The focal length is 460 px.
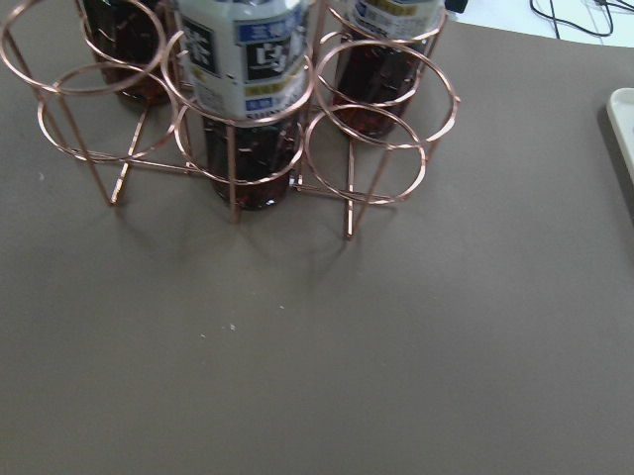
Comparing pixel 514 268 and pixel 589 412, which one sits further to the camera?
pixel 514 268

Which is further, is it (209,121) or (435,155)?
(435,155)

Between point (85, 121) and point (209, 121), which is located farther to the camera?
point (85, 121)

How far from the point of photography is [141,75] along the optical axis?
303 millimetres

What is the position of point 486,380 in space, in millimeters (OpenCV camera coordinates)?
(118, 98, 320)

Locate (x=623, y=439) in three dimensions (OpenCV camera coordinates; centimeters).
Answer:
(21.0, 13.7, 31.4)

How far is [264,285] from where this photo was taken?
0.328 metres

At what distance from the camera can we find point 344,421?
0.962 ft

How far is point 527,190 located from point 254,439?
307 millimetres

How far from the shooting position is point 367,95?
1.223ft

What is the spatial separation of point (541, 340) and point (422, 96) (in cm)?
24.6

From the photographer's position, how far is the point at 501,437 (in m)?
0.303

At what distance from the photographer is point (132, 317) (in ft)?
0.997

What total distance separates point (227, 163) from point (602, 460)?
316 millimetres

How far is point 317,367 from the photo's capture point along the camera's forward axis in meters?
0.307

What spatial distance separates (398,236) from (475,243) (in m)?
0.064

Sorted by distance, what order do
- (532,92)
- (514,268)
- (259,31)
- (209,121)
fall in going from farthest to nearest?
(532,92), (514,268), (209,121), (259,31)

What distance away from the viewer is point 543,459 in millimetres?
300

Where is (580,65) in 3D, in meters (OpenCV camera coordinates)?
(0.289, -0.193, 0.506)

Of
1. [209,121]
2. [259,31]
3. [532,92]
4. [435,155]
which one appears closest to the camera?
[259,31]

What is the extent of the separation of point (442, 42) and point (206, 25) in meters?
0.357

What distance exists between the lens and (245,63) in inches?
8.59

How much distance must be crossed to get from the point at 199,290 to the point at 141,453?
0.346ft
